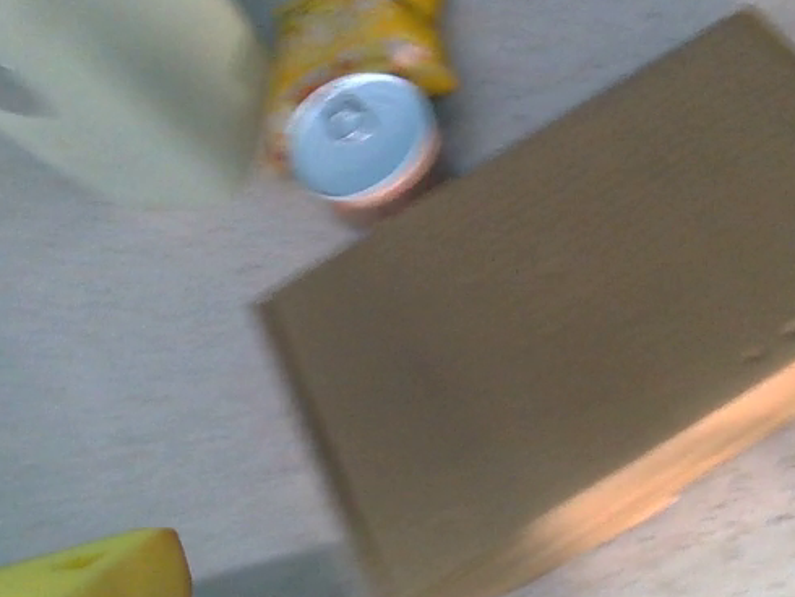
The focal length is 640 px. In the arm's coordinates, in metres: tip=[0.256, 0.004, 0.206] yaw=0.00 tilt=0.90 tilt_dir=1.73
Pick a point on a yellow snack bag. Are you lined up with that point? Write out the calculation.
Yellow snack bag: pixel (369, 20)
Going straight down, the gripper lands at: (592, 593)
Gap right in the image ~ -0.106 m
Gap up in the image ~ 0.315 m
Image right, in the arm's axes = (cos(yaw), sin(yaw)) = (cos(0.00), sin(0.00)) = (1.000, 0.000)
Image up, in the arm's axes = (-sin(yaw), cos(yaw)) = (0.000, 1.000)
Move = gap right * image right + gap up * image up = -0.106 * (1.000, 0.000) + 0.315 * (0.000, 1.000) = (-0.106, 0.315) m
Goal = tip + move = (0.256, 0.004) + (-0.106, 0.315) = (0.150, 0.319) m
Length of the move = sqrt((-0.106)**2 + 0.315**2) = 0.332 m
Lined up (within 0.02 m)? 0.332 >= 0.02, so no
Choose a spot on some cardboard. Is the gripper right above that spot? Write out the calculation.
Cardboard: pixel (614, 304)
Going straight down, the gripper lands at: (592, 593)
Gap right in the image ~ 0.021 m
Gap up in the image ~ 0.108 m
Image right, in the arm's axes = (cos(yaw), sin(yaw)) = (cos(0.00), sin(0.00)) = (1.000, 0.000)
Image up, in the arm's axes = (-sin(yaw), cos(yaw)) = (0.000, 1.000)
Move = gap right * image right + gap up * image up = 0.021 * (1.000, 0.000) + 0.108 * (0.000, 1.000) = (0.021, 0.108) m
Goal = tip + move = (0.256, 0.004) + (0.021, 0.108) = (0.277, 0.112) m
Length of the move = sqrt(0.021**2 + 0.108**2) = 0.110 m
Lined up (within 0.02 m)? 0.110 >= 0.02, so no
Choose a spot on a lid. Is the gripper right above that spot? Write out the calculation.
Lid: pixel (362, 132)
Going straight down, the gripper lands at: (592, 593)
Gap right in the image ~ -0.095 m
Gap up in the image ~ 0.214 m
Image right, in the arm's axes = (cos(yaw), sin(yaw)) = (cos(0.00), sin(0.00)) = (1.000, 0.000)
Image up, in the arm's axes = (-sin(yaw), cos(yaw)) = (0.000, 1.000)
Move = gap right * image right + gap up * image up = -0.095 * (1.000, 0.000) + 0.214 * (0.000, 1.000) = (-0.095, 0.214) m
Goal = tip + move = (0.256, 0.004) + (-0.095, 0.214) = (0.161, 0.218) m
Length of the move = sqrt((-0.095)**2 + 0.214**2) = 0.234 m
Lined up (within 0.02 m)? 0.234 >= 0.02, so no
